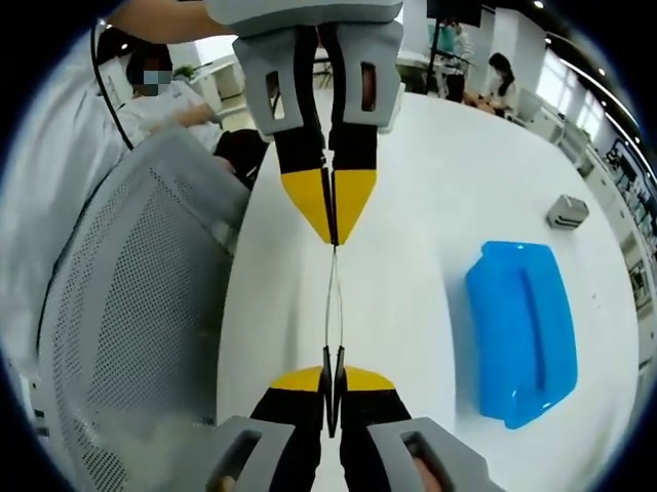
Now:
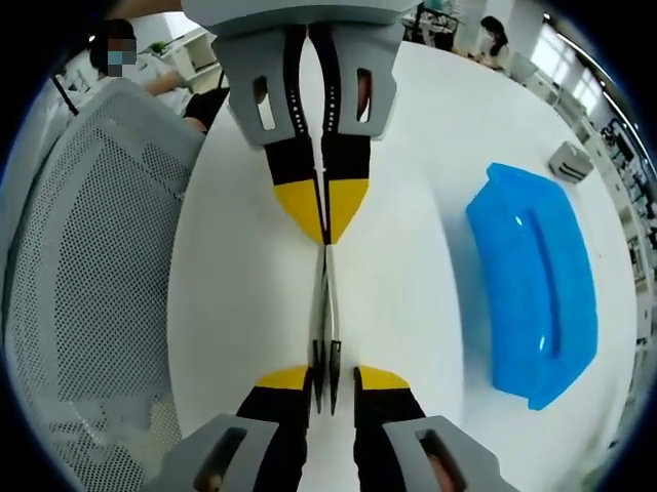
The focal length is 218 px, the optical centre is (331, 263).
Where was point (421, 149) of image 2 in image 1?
[433, 223]
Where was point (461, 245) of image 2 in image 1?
[459, 305]
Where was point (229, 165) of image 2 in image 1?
[276, 227]
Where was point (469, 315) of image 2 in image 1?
[462, 359]
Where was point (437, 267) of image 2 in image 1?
[439, 323]
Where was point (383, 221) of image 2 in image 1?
[400, 288]
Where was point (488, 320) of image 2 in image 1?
[477, 362]
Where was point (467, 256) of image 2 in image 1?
[463, 314]
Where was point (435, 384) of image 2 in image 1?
[433, 410]
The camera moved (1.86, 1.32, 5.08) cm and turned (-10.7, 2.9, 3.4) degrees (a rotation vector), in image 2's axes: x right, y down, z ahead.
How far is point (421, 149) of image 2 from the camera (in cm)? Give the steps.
Same point in image 1: (433, 223)
Lens distortion: too large to triangulate
Depth by eye ~ 17.7 cm
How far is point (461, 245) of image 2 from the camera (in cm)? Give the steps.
Same point in image 1: (459, 305)
Lens distortion: too large to triangulate
Depth by eye ~ 14.6 cm
